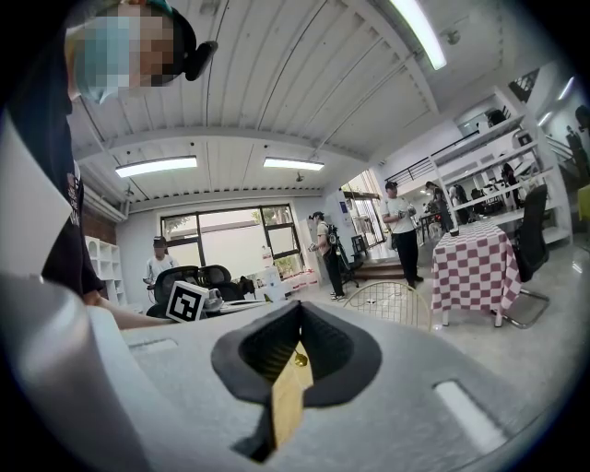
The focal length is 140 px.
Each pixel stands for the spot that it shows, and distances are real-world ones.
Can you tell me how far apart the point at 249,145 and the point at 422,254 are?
4.45 meters

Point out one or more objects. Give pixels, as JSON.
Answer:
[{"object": "table", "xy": [284, 407]}]

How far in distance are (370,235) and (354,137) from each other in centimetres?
391.7

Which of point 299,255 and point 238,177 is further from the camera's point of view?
point 299,255

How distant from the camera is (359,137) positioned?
8.065 ft

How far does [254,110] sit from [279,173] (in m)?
1.77

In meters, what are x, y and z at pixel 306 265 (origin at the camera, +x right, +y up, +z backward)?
(0.268, -0.910, -3.895)

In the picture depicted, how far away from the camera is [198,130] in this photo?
140.2 centimetres

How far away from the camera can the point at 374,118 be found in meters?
1.95

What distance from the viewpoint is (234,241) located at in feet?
11.28

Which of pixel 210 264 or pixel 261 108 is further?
pixel 210 264

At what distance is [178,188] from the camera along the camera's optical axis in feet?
8.12

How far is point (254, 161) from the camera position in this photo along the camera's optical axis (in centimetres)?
254.2

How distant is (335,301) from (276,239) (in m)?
2.31

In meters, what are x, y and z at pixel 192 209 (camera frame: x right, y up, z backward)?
(-2.637, 0.590, -2.987)

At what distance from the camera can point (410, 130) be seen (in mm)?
2099

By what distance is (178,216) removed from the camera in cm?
290.9

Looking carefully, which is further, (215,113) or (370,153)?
(370,153)
